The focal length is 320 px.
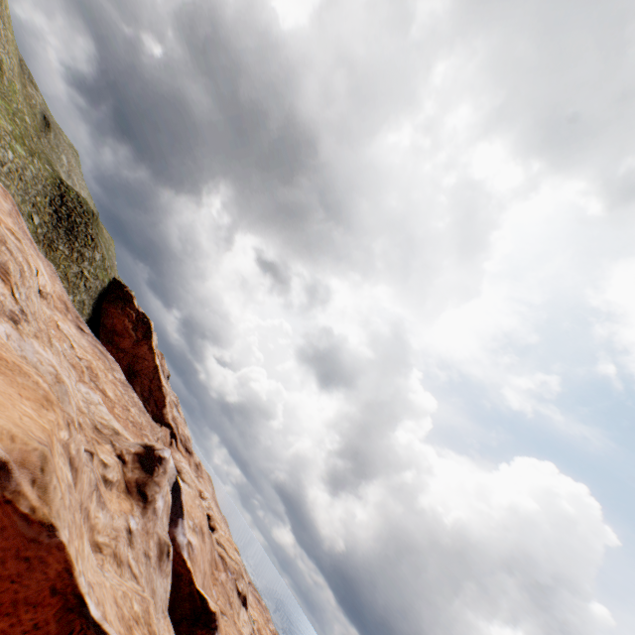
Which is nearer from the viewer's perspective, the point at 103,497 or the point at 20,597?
the point at 20,597

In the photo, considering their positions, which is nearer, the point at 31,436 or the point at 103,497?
the point at 31,436

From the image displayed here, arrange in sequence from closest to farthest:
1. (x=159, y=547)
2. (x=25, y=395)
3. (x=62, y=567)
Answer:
(x=62, y=567) → (x=25, y=395) → (x=159, y=547)

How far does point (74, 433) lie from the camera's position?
12.4 meters

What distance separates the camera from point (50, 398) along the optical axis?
11641mm

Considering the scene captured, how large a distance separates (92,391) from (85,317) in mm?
22917

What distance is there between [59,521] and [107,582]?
6.59 meters

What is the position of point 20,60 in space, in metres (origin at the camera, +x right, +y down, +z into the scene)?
(-60.84, -52.71, 65.00)

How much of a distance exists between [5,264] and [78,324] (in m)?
20.2

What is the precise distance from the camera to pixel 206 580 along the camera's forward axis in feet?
96.8

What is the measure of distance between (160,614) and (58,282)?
32.5 m

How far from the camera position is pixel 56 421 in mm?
11117

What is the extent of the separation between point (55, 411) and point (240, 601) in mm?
35629

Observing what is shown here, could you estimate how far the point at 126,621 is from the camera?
39.2ft

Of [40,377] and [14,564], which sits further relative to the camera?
[40,377]

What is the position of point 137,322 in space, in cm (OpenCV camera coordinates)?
(-2902, 88, 5116)

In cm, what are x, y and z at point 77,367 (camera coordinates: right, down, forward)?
(-1998, 418, 2647)

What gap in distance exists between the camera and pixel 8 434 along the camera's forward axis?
7.58m

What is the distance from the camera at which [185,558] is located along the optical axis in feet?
82.6

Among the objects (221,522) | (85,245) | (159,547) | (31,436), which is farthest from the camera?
(221,522)

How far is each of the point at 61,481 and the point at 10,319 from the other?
1121cm

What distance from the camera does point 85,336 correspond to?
3338 cm

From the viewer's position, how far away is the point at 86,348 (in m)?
31.5
